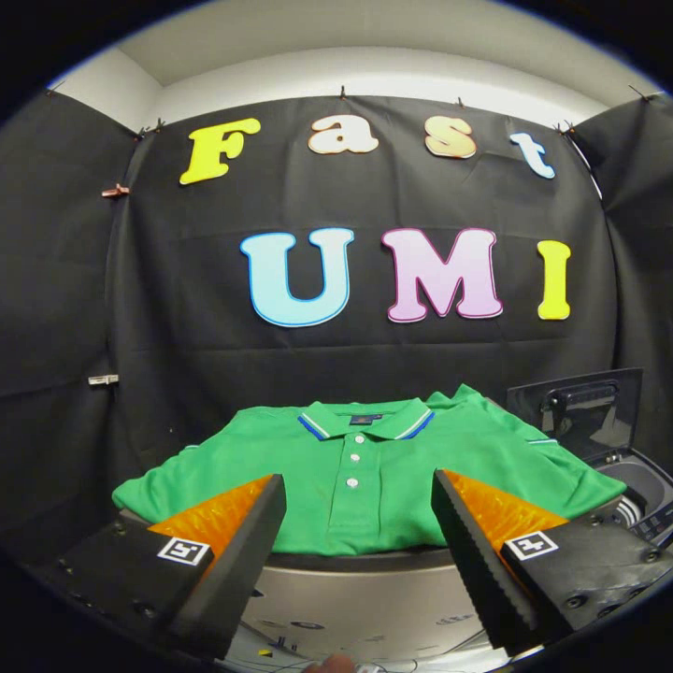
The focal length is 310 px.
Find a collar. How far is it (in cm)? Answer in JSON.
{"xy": [323, 417], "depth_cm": 36.7}
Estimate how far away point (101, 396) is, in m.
0.726
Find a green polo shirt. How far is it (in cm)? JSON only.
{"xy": [356, 454], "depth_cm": 26.5}
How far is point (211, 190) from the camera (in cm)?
78.2
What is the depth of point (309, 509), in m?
0.187
